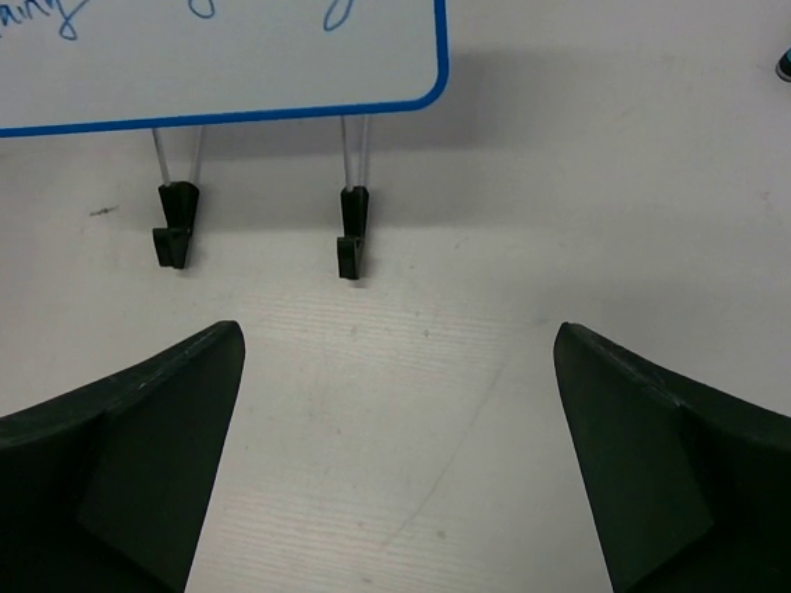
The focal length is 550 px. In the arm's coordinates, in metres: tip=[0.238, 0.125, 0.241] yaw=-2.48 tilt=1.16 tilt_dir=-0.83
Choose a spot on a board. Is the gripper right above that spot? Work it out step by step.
Board: at (120, 25)
Where the gripper would land: (461, 382)
Error right in the picture ≈ -0.166 m
Error up in the picture ≈ 0.182 m
Picture right, in the arm's axes = (cos(yaw), sin(yaw)) = (cos(-2.48), sin(-2.48)) = (-0.789, -0.614)
Picture up, in the arm's axes = (-sin(yaw), cos(yaw)) = (0.614, -0.789)
Move = error right × picture right + error up × picture up = -0.166 × (-0.789, -0.614) + 0.182 × (0.614, -0.789) = (0.243, -0.042) m
Target = tip + move = (0.238, 0.125) + (0.243, -0.042) = (0.481, 0.083) m
Length of the move = √(0.243² + (-0.042)²) = 0.247 m
Lined up (within 0.02 m)? 0.247 ≥ 0.02, so no
